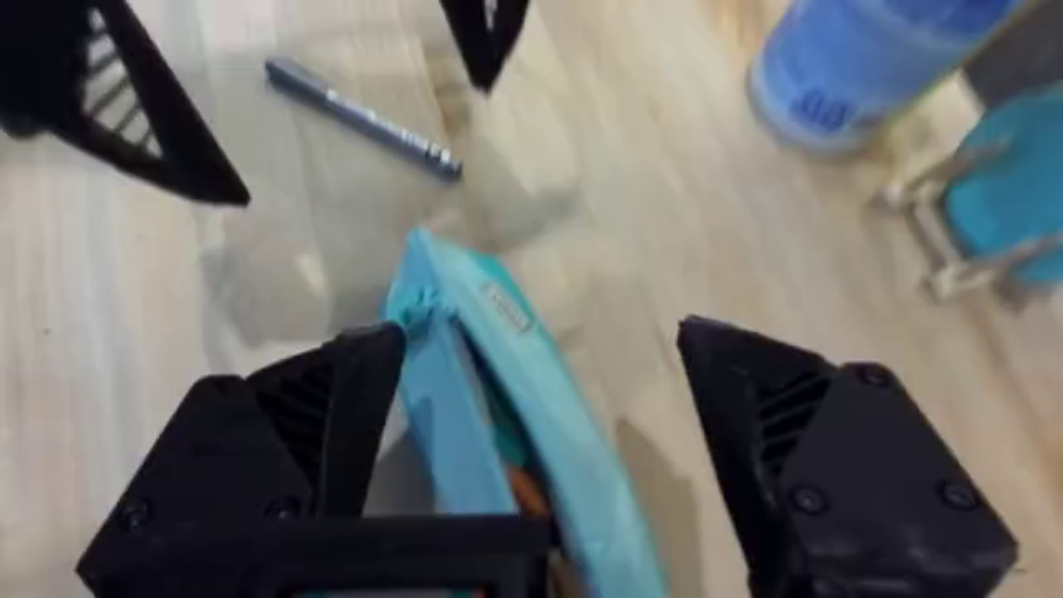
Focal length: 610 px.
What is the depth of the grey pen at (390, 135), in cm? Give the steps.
Actual span ~ 14.8 cm
Edges: (264, 63), (460, 175)
Span in pixels = sqrt((460 - 264)**2 + (175 - 63)**2) = 226 px
Distance from the camera = focal length * actual span / span in pixels = 610 * 14.8 / 226 = 39.9 cm
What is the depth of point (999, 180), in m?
0.383
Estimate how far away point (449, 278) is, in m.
0.276
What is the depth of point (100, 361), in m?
0.322
